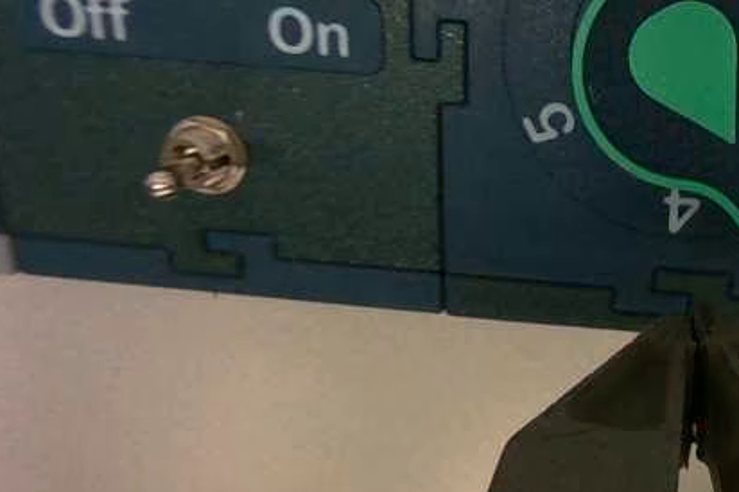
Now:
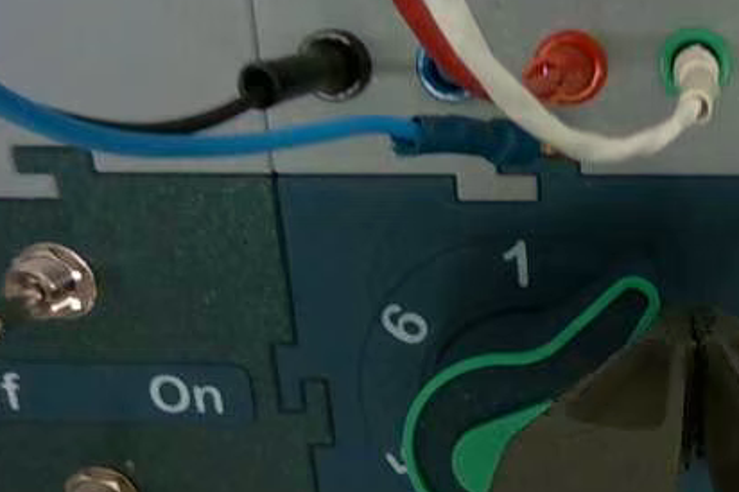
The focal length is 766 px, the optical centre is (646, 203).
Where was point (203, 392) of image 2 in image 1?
[328, 30]
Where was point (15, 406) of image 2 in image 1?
[120, 37]
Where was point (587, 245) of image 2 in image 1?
out of view
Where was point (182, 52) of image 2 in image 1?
out of view
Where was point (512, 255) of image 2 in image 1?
out of view
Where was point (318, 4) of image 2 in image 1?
out of view
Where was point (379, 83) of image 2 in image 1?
out of view
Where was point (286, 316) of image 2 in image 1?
out of view
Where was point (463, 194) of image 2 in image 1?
out of view
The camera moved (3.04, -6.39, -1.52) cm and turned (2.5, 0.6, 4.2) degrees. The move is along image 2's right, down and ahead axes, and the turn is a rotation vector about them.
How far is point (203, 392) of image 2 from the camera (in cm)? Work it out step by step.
In image 1: (328, 30)
Lens distortion: small
Corrected for the turn = (328, 30) rotated by (-2.5, -0.6, -4.2) degrees = (311, 88)
Parallax in y = 88 − 392 = -304 px
Pixels from centre = 88 − 203 = -115 px
Depth = (focal length × move down − pixels from centre × move ahead) / parallax = (766 × (-6.39) − (-115) × (-1.52)) / (-304) = (-4894.74 − 174.8) / (-304) = -5069.54 / (-304) = 16.7 cm
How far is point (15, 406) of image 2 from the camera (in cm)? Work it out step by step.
In image 1: (120, 37)
Lens distortion: too large to triangulate
Depth ≈ 16.7 cm
